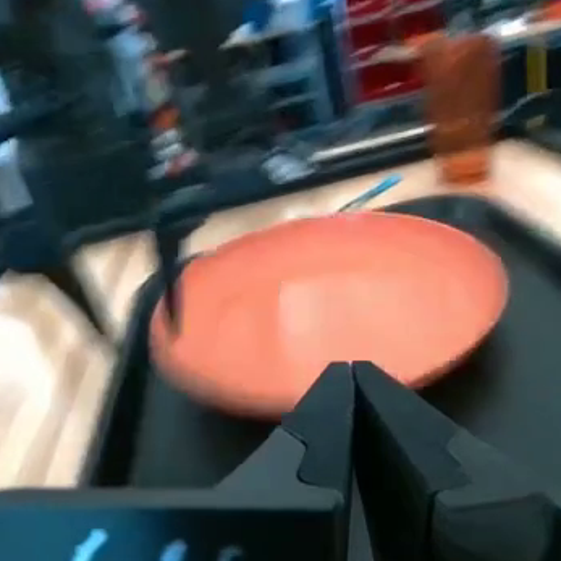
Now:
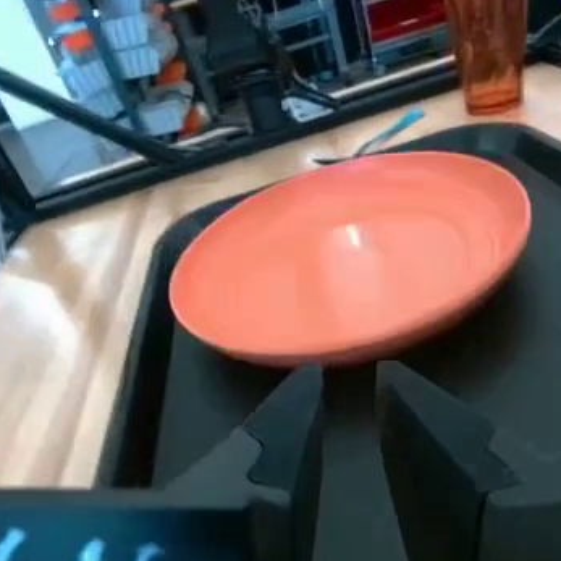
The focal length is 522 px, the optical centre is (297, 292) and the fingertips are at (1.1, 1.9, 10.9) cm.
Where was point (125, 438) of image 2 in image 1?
[99, 481]
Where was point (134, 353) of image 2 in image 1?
[110, 399]
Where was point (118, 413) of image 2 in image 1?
[93, 456]
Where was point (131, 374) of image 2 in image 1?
[107, 420]
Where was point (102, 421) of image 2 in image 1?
[74, 465]
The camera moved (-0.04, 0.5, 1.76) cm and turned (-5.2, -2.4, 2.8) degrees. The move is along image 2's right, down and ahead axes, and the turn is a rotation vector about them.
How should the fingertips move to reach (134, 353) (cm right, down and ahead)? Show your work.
Match in image 1: (110, 399)
Lens distortion: small
With the camera's turn undone = (110, 399) rotated by (5.2, 2.4, -2.8) degrees = (141, 357)
Disparity in x = 141 - 134 = 7 px, too small to triangulate
Estimated depth: about 33.2 cm
Right of the camera = (x - centre x) * depth / focal length = (134 - 297) * 33.2 / 522 = -10.4 cm
Down from the camera = (y - centre y) * depth / focal length = (353 - 292) * 33.2 / 522 = 3.9 cm
From the fingertips = (right, down, depth) - fingertips = (-10.4, 3.9, 33.2) - (1.1, 1.9, 10.9) = (-11.5, 2.0, 22.3) cm
Would closing now pinch that exact spot? no
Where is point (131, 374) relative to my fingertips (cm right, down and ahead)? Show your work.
Match in image 1: (107, 420)
Lens distortion: small
With the camera's turn undone = (107, 420) rotated by (5.2, 2.4, -2.8) degrees = (140, 378)
Disparity in x = 140 - 131 = 9 px, too small to triangulate
Estimated depth: about 31.4 cm
Right of the camera = (x - centre x) * depth / focal length = (131 - 297) * 31.4 / 522 = -10.0 cm
Down from the camera = (y - centre y) * depth / focal length = (374 - 292) * 31.4 / 522 = 4.9 cm
From the fingertips = (right, down, depth) - fingertips = (-10.0, 4.9, 31.4) - (1.1, 1.9, 10.9) = (-11.1, 3.0, 20.5) cm
Would closing now pinch that exact spot? no
